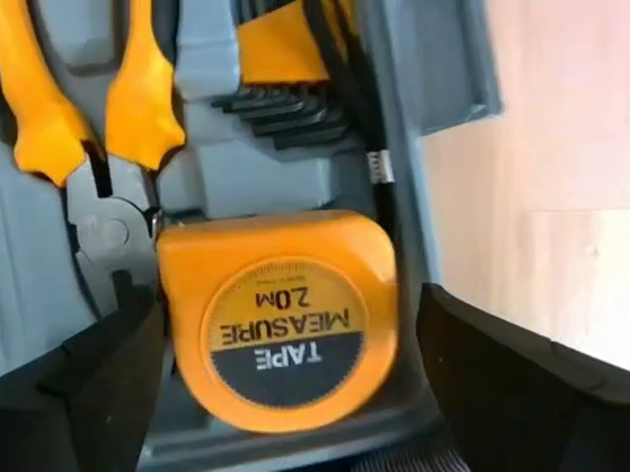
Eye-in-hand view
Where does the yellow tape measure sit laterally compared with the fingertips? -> Left by 5 mm.
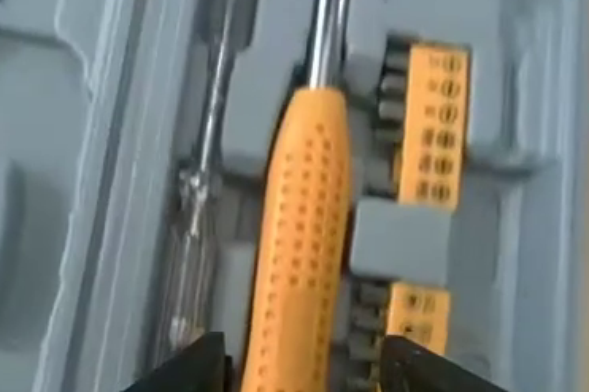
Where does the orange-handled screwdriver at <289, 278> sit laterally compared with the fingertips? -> Left by 3 mm.
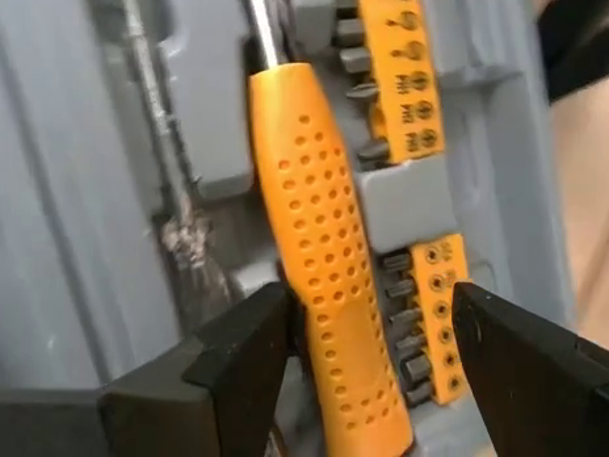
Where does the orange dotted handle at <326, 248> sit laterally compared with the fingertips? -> Left by 11 mm.
